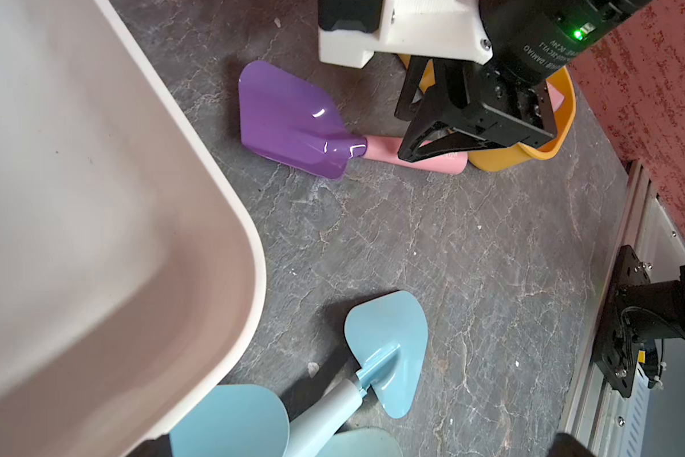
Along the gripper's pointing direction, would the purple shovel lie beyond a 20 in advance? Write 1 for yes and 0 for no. 0
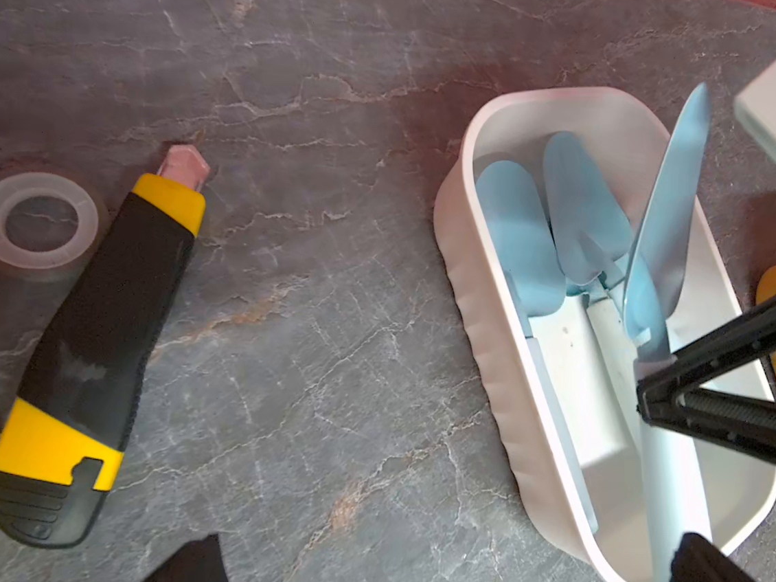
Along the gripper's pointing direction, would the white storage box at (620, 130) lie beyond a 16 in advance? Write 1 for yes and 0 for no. 0
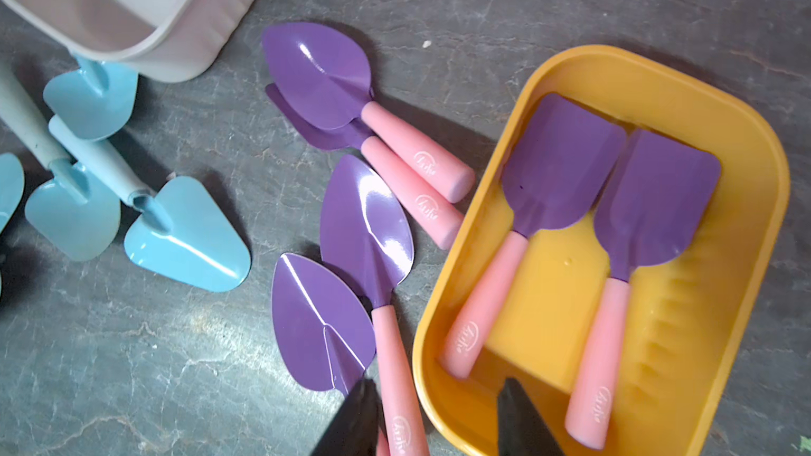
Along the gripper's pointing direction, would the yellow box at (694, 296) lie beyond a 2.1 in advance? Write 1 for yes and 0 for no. 1
